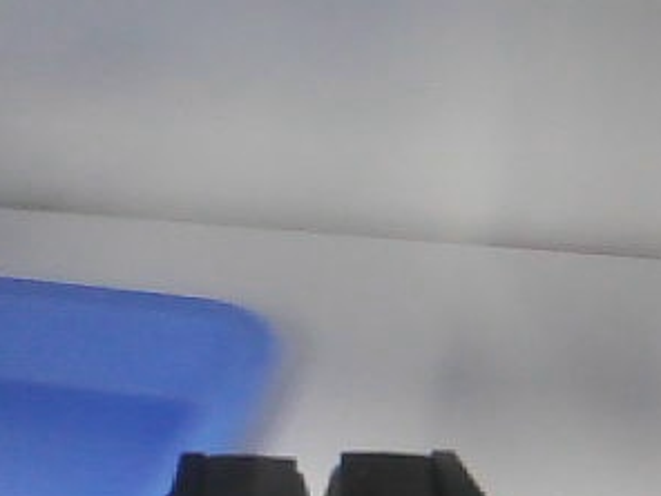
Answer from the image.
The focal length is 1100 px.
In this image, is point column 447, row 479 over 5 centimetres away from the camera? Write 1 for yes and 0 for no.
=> 1
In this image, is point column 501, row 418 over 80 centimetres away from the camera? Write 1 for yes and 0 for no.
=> 0
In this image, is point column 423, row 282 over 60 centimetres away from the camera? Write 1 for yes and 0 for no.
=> 0
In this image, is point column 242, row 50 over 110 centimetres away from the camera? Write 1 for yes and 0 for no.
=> 0
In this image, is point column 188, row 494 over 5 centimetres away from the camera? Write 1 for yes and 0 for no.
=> 1
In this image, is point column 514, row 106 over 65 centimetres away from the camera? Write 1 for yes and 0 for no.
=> 0
